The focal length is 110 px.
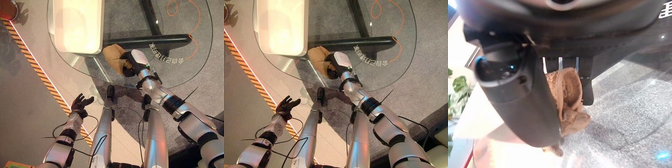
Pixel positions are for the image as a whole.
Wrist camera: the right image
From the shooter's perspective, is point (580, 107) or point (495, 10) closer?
point (495, 10)

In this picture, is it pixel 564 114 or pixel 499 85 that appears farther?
pixel 564 114

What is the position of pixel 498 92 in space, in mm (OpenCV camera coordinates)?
(-31, 4, 54)

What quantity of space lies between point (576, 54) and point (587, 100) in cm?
6.4

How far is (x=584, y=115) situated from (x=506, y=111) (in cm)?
6.9

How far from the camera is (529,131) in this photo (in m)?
0.075

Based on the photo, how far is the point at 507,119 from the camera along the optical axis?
0.068 meters

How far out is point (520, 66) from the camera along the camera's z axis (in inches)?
2.14

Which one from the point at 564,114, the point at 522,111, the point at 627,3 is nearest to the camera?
the point at 627,3

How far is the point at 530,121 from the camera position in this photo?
70 millimetres

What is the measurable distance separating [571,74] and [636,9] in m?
0.057

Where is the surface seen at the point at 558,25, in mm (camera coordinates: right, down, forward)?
(-1, -26, 49)

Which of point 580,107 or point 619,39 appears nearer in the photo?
point 619,39

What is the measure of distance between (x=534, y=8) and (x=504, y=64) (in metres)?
0.029

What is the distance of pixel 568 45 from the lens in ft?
0.201

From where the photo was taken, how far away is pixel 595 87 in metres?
0.558

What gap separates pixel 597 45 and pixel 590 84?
0.060 m

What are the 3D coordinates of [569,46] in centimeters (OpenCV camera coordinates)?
(0.6, -2.1, 6.3)

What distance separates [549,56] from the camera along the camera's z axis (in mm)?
73

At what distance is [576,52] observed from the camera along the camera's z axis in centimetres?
7.2

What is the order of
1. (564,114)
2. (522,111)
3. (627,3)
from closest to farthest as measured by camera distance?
1. (627,3)
2. (522,111)
3. (564,114)

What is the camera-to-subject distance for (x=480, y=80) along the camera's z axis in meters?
0.054
